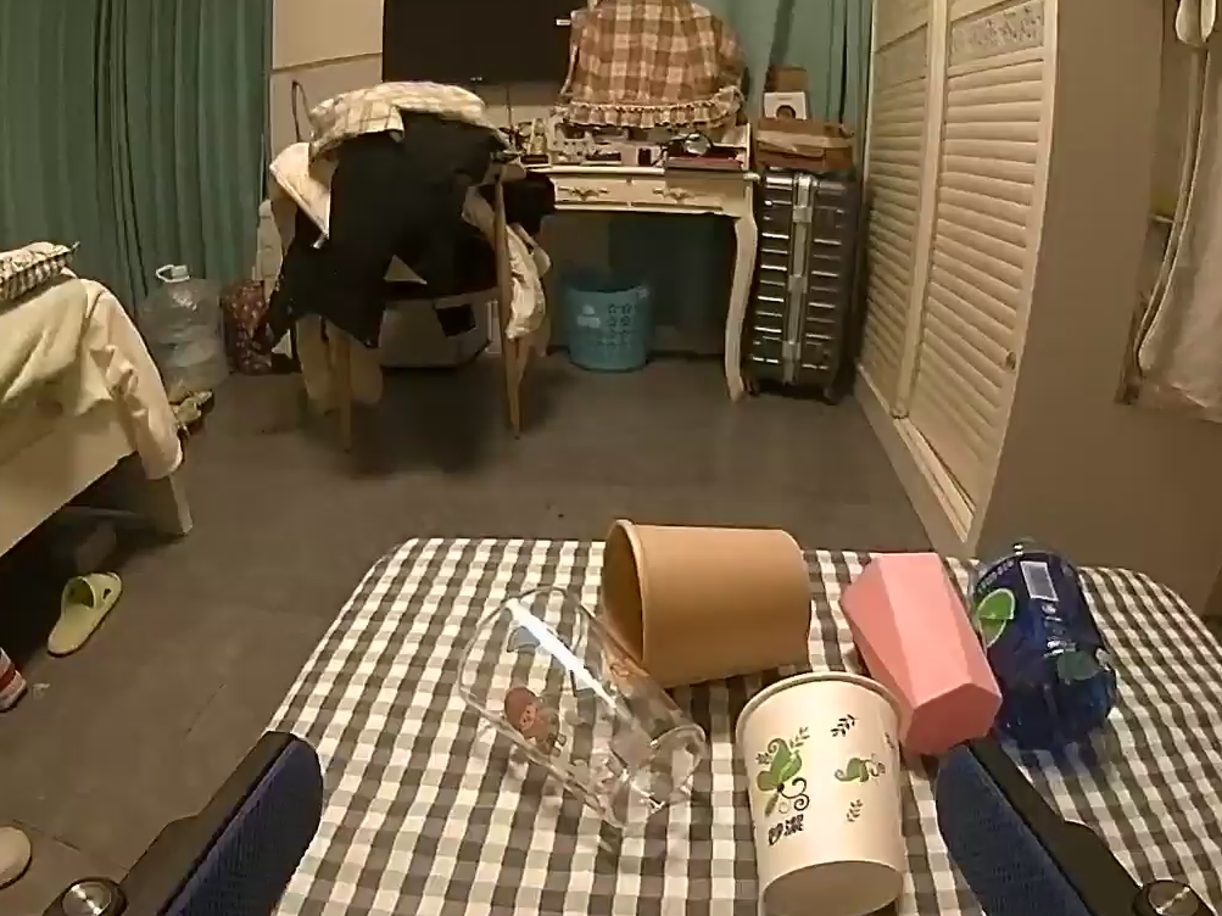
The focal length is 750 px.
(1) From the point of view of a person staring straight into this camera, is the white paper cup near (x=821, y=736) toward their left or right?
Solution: Left.
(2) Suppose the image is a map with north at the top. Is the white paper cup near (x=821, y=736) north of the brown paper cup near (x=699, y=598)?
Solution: No.
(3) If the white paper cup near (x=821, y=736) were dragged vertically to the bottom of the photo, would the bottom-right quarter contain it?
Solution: Yes.
